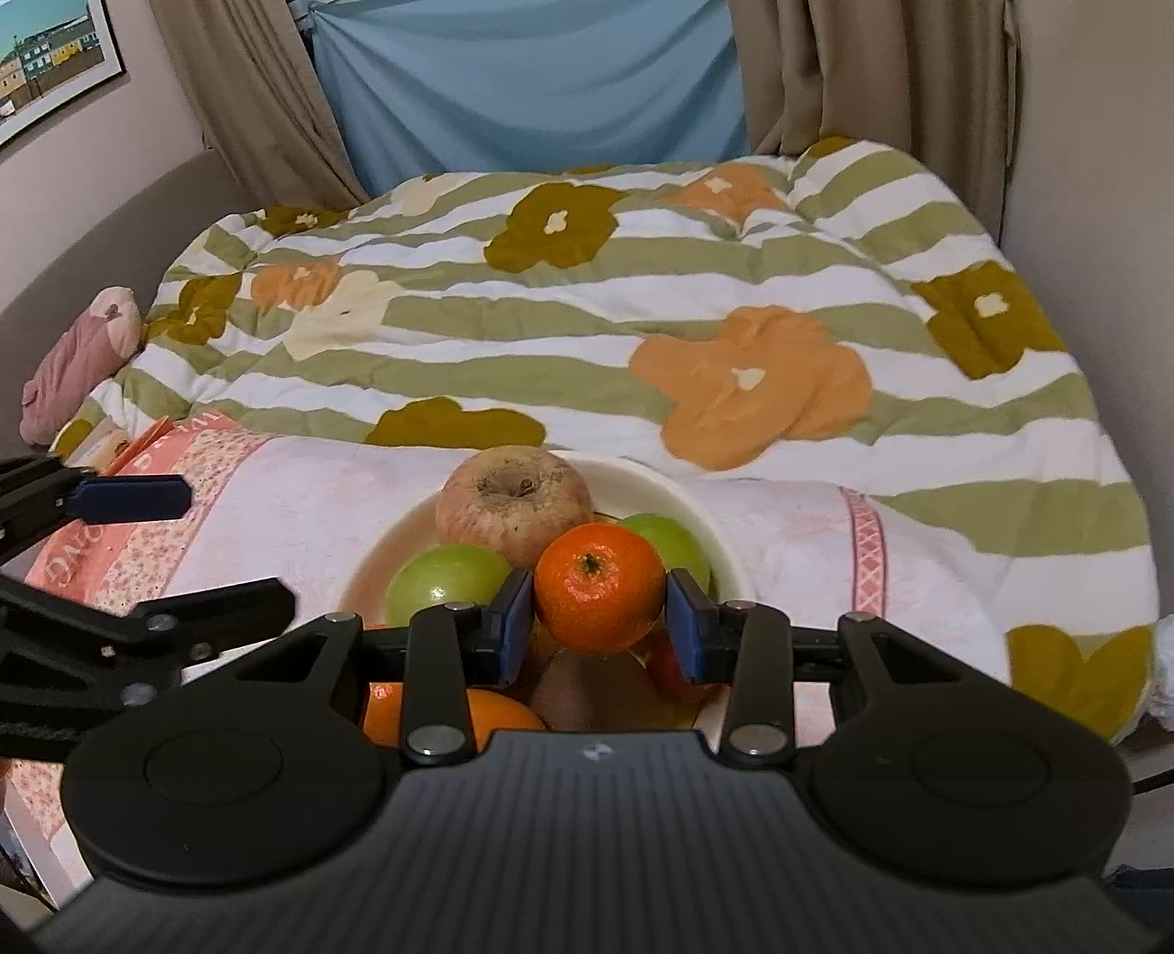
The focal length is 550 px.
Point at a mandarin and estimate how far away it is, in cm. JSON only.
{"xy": [601, 577], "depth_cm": 13.1}
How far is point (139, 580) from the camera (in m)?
0.32
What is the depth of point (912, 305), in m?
0.60
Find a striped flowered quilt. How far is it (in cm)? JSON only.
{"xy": [817, 316], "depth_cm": 62.0}
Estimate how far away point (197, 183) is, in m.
1.14
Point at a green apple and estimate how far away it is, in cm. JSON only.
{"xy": [454, 571], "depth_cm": 18.5}
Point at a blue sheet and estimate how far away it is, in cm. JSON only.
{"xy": [430, 84], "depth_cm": 119.4}
